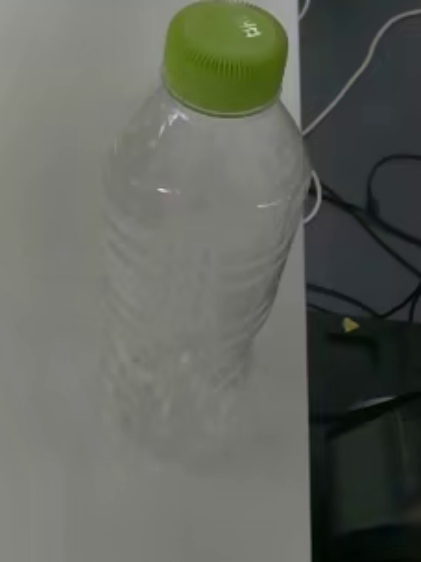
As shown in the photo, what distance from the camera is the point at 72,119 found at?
0.45 meters

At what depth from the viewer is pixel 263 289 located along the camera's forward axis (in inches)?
9.22

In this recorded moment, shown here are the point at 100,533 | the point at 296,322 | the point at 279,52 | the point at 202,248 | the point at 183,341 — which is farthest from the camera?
the point at 296,322

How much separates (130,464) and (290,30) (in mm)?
352

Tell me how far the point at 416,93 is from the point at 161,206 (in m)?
1.61

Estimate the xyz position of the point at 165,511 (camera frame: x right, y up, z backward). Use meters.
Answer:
(-0.020, -0.098, -0.315)

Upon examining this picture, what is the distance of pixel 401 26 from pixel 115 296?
1.79 metres

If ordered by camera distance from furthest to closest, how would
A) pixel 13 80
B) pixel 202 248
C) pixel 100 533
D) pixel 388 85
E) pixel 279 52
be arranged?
pixel 388 85 > pixel 13 80 > pixel 100 533 > pixel 202 248 > pixel 279 52

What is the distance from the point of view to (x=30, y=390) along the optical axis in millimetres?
339

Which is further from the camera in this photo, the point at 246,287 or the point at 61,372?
the point at 61,372

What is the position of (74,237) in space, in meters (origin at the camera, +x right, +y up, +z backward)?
(-0.074, 0.024, -0.394)

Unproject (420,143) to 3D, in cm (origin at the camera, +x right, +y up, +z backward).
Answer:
(45.2, 29.8, -157.4)

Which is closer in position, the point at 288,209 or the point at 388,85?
the point at 288,209

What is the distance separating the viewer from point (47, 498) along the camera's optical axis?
0.31 metres

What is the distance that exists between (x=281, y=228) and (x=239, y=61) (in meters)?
0.06

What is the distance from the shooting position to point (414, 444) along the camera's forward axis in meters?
0.71

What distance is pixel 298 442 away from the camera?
0.34 metres

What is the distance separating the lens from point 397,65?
1.73 m

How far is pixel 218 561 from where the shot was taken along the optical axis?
1.003 ft

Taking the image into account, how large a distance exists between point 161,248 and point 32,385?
0.16 metres

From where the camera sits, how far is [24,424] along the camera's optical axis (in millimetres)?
329

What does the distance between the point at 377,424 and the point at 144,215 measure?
59.2 centimetres

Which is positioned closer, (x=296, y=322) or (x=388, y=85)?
(x=296, y=322)
